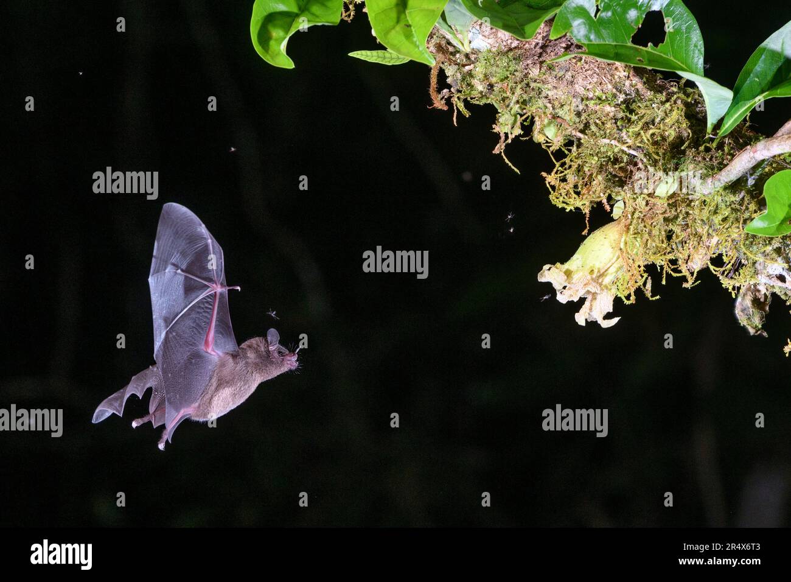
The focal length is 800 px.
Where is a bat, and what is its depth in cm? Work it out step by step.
Location: (195, 336)
Edges: (185, 207), (197, 419)
Apparent span = sqrt((197 - 185)^2 + (419 - 207)^2) = 212 px
Physical span ≈ 10.2 cm
Depth = focal length * physical span / apparent span = 800 * 10.2 / 212 = 38.5 cm
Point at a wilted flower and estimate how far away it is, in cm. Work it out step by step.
Location: (591, 274)
Edges: (574, 318), (609, 223)
Apparent span = sqrt((609 - 574)^2 + (318 - 223)^2) = 101 px
Physical span ≈ 4.2 cm
Depth = focal length * physical span / apparent span = 800 * 4.2 / 101 = 33.3 cm
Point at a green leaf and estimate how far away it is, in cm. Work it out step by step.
Location: (379, 57)
Edges: (348, 53), (409, 60)
Apparent span = sqrt((409 - 348)^2 + (60 - 53)^2) = 61 px
Physical span ≈ 2.3 cm
Depth = focal length * physical span / apparent span = 800 * 2.3 / 61 = 30.2 cm
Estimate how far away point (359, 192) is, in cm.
40.5
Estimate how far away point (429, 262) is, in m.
0.407
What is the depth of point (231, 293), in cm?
40.2
